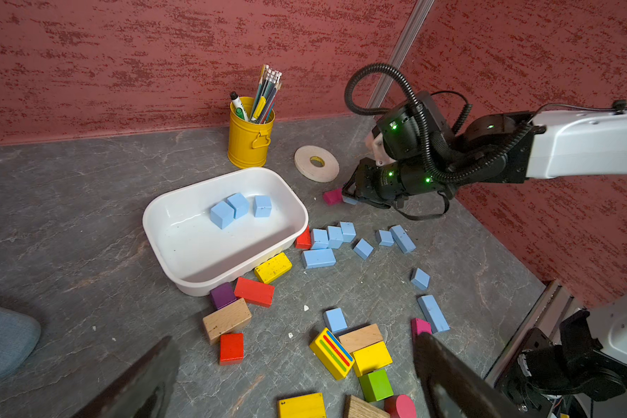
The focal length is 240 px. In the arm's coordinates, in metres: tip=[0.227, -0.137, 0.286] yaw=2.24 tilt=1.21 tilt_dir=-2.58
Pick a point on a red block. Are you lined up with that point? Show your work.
Red block: pixel (258, 292)
Going straight down, the gripper lands at: (238, 407)
Offset right in the image: about 0.008 m
Offset up in the image: about 0.133 m
Image right, in the arm's axes = (cos(yaw), sin(yaw)) = (cos(2.24), sin(2.24)) = (-0.620, 0.784)
Image up, in the arm's axes = (-sin(yaw), cos(yaw)) = (-0.784, -0.620)
Move = offset right * image right + offset up * image up = 0.008 * (-0.620, 0.784) + 0.133 * (-0.784, -0.620) = (-0.109, -0.076) m
Target = tip + move = (0.227, -0.137) + (-0.109, -0.076) = (0.118, -0.213) m
Distance to move = sqrt((-0.109)^2 + (-0.076)^2) = 0.133 m
Lined up (within 0.02 m)? 0.133 >= 0.02, so no
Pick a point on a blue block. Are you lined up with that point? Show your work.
Blue block: pixel (435, 317)
Going straight down, the gripper lands at: (238, 407)
Offset right in the image: about 0.333 m
Offset up in the image: about 0.126 m
Image right, in the arm's axes = (cos(yaw), sin(yaw)) = (cos(2.24), sin(2.24)) = (-0.620, 0.784)
Image up, in the arm's axes = (-sin(yaw), cos(yaw)) = (-0.784, -0.620)
Move = offset right * image right + offset up * image up = 0.333 * (-0.620, 0.784) + 0.126 * (-0.784, -0.620) = (-0.305, 0.183) m
Target = tip + move = (0.227, -0.137) + (-0.305, 0.183) = (-0.078, 0.046) m
Distance to move = sqrt((-0.305)^2 + 0.183^2) = 0.356 m
Lined up (within 0.02 m)? 0.356 >= 0.02, so no
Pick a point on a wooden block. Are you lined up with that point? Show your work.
Wooden block: pixel (229, 319)
Going straight down, the gripper lands at: (238, 407)
Offset right in the image: about -0.028 m
Offset up in the image: about 0.087 m
Image right, in the arm's axes = (cos(yaw), sin(yaw)) = (cos(2.24), sin(2.24)) = (-0.620, 0.784)
Image up, in the arm's axes = (-sin(yaw), cos(yaw)) = (-0.784, -0.620)
Move = offset right * image right + offset up * image up = -0.028 * (-0.620, 0.784) + 0.087 * (-0.784, -0.620) = (-0.051, -0.076) m
Target = tip + move = (0.227, -0.137) + (-0.051, -0.076) = (0.176, -0.213) m
Distance to move = sqrt((-0.051)^2 + (-0.076)^2) = 0.092 m
Lined up (within 0.02 m)? 0.092 >= 0.02, so no
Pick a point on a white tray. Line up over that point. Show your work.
White tray: pixel (206, 255)
Going straight down, the gripper lands at: (238, 407)
Offset right in the image: about -0.083 m
Offset up in the image: about 0.187 m
Image right, in the arm's axes = (cos(yaw), sin(yaw)) = (cos(2.24), sin(2.24)) = (-0.620, 0.784)
Image up, in the arm's axes = (-sin(yaw), cos(yaw)) = (-0.784, -0.620)
Move = offset right * image right + offset up * image up = -0.083 * (-0.620, 0.784) + 0.187 * (-0.784, -0.620) = (-0.095, -0.181) m
Target = tip + move = (0.227, -0.137) + (-0.095, -0.181) = (0.132, -0.318) m
Distance to move = sqrt((-0.095)^2 + (-0.181)^2) = 0.204 m
Lined up before the move (within 0.02 m)? 0.204 >= 0.02, so no
